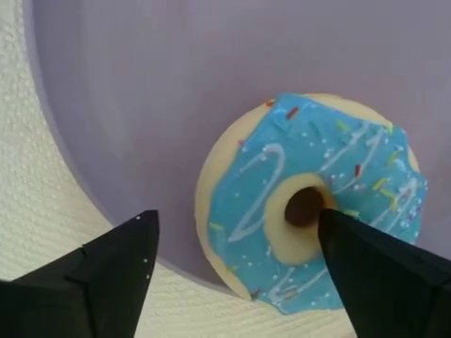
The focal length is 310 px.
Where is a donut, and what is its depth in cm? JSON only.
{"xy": [312, 155], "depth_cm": 9.4}
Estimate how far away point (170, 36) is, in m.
0.11
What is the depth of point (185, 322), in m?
0.17
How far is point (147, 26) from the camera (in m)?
0.10
